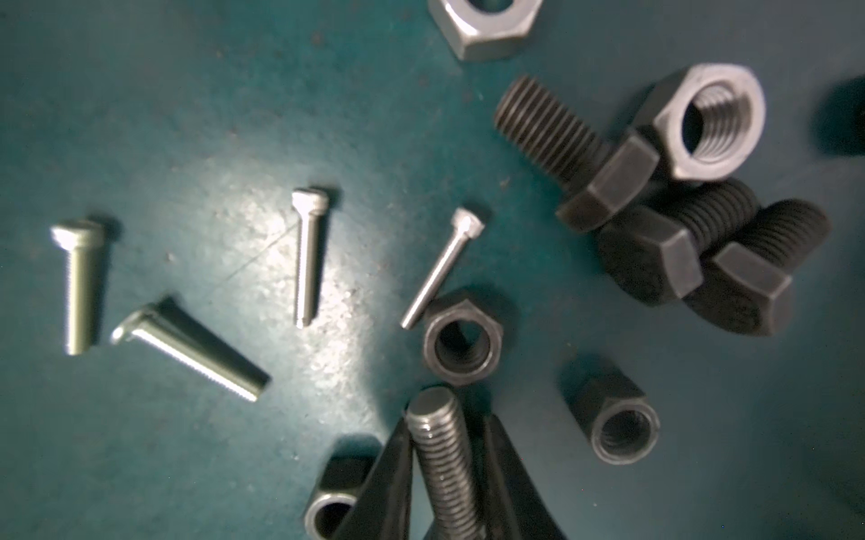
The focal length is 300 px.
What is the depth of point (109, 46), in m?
0.07
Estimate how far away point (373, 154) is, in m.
0.08
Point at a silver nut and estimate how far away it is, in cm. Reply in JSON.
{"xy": [711, 124], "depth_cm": 7.7}
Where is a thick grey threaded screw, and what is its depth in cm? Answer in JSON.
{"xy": [442, 449], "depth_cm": 7.7}
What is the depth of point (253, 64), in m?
0.07
